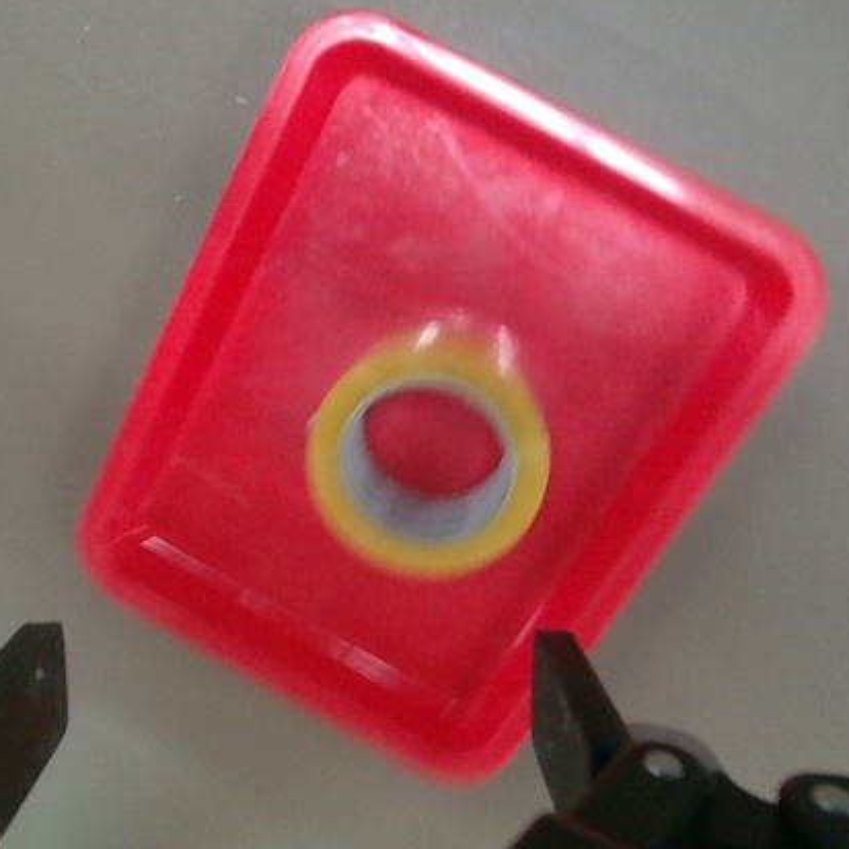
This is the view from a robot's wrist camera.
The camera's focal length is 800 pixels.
Of the two objects, the tape roll and the plain red tray at (x=410, y=192), the one with the shorter real length is the tape roll.
Looking at the image, the plain red tray at (x=410, y=192) is positioned relative to the tape roll in this vertical direction: up.
